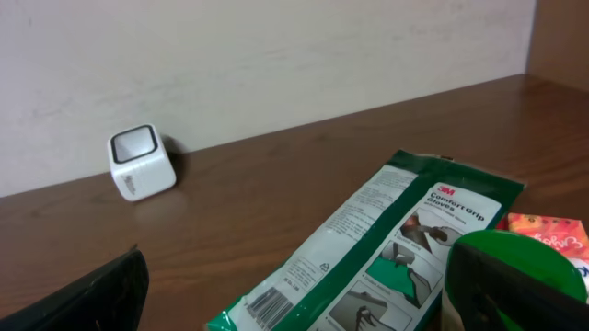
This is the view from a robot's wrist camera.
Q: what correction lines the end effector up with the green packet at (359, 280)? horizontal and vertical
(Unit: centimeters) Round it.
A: 6 cm to the right, 12 cm down
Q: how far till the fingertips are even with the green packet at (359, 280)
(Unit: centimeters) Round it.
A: 12 cm
